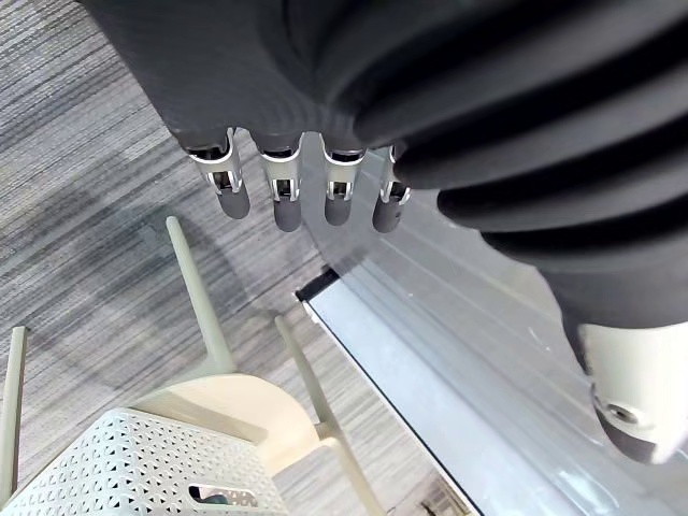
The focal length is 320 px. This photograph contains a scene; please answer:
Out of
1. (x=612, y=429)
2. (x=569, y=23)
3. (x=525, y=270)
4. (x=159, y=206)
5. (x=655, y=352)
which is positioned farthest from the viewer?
(x=159, y=206)

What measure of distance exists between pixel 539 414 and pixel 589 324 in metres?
0.429

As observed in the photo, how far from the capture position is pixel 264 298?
0.862m

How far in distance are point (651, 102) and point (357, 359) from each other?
0.757m

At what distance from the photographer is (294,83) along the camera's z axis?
0.185ft

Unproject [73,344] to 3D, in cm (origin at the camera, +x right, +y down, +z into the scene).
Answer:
(-58.5, 16.4, 67.7)

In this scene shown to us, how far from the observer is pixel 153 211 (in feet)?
2.070

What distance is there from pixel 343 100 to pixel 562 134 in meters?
0.035

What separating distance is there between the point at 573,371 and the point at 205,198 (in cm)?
67.3

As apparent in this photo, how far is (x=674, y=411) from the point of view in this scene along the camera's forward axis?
0.229 feet

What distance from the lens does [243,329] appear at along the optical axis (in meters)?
0.876

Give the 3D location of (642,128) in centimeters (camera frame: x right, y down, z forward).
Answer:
(3.5, -1.7, 3.8)

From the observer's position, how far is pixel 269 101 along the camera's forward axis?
0.062 m

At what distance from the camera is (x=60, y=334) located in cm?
65.5

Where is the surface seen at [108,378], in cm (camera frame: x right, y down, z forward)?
(-56.6, 26.1, 74.9)

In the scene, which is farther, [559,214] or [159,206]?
[159,206]

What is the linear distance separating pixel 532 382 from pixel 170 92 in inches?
15.66

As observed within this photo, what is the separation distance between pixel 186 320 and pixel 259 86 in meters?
0.834

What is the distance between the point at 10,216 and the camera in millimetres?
521

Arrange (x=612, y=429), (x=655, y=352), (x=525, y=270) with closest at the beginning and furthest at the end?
(x=655, y=352) → (x=612, y=429) → (x=525, y=270)

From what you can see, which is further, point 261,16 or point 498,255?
point 498,255

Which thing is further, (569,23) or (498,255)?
(498,255)

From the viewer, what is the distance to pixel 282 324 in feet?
2.969
